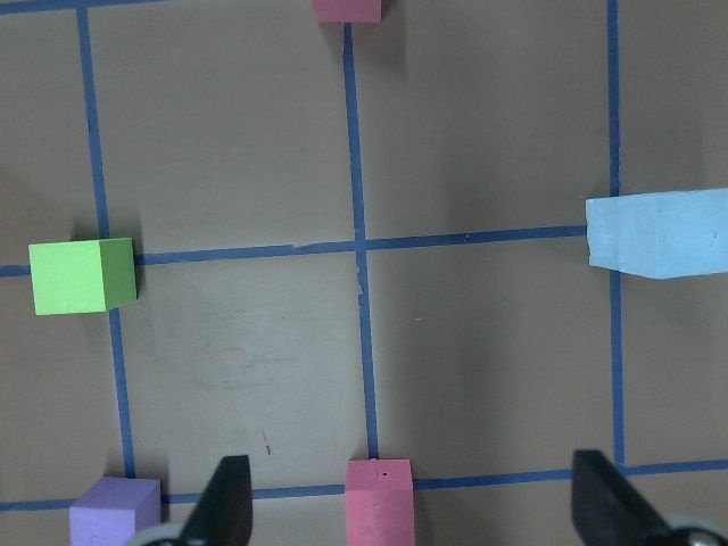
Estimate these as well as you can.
(1) Estimate the distance from the camera to the spot at (x=628, y=129).
Solution: 0.485 m.
(2) depth from camera for the spot at (x=523, y=114)
Solution: 0.484 m.
(3) Is the spot at (x=49, y=274) more distant from the camera than 0.28 m?
Solution: Yes.
(4) Let me know the depth of the spot at (x=620, y=390).
Solution: 0.509 m.
(5) How far is the spot at (x=538, y=26) from me, looking through this camera?
Solution: 0.477 m.
